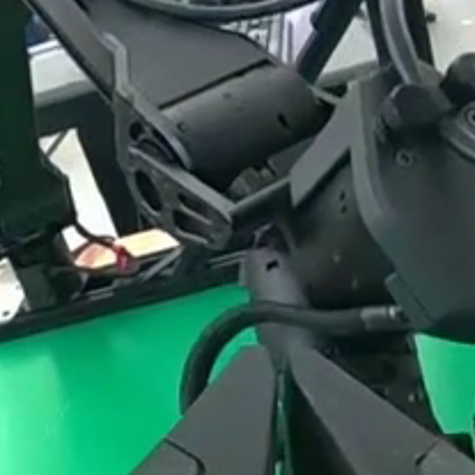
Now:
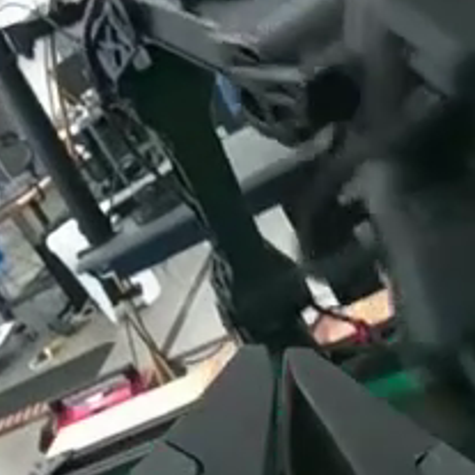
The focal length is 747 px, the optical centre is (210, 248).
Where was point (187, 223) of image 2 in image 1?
out of view
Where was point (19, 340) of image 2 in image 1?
out of view
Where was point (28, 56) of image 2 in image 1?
out of view
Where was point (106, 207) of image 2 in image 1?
out of view
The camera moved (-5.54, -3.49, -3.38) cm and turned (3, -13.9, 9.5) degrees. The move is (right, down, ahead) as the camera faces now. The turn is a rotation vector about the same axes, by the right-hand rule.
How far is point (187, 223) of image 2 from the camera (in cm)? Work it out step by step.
Match in image 1: out of view, so can't triangulate
Estimated depth ≈ 111.0 cm
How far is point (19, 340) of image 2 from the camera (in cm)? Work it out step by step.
Match in image 1: out of view, so can't triangulate
Estimated depth ≈ 490.5 cm
